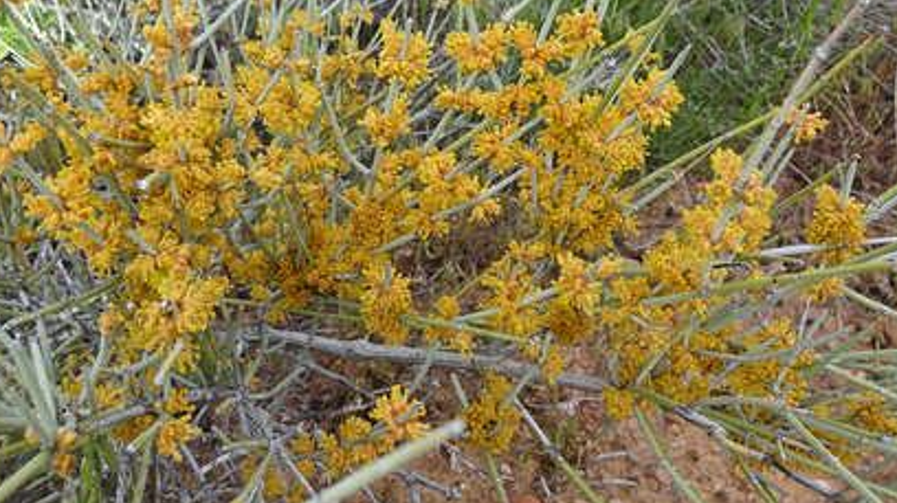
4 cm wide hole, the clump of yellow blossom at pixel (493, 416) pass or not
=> yes
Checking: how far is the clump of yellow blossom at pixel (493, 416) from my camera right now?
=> about 31.9 cm
